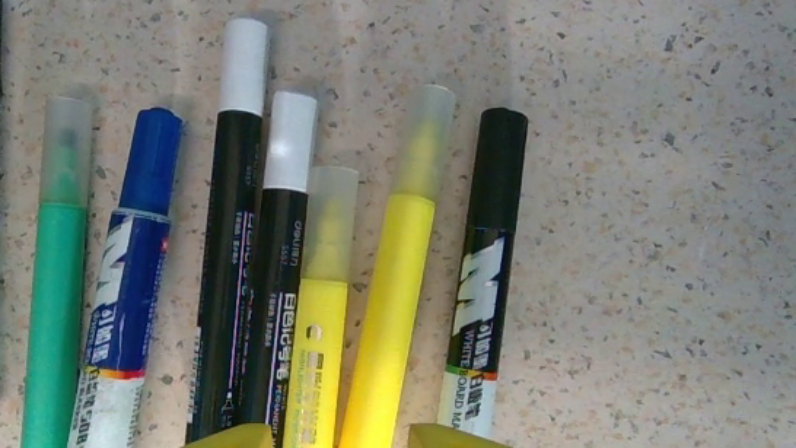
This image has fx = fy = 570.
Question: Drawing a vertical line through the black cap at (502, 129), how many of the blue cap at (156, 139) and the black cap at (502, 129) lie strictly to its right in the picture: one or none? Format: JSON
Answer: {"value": "none"}

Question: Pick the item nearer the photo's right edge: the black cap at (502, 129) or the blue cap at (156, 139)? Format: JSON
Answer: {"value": "the black cap"}

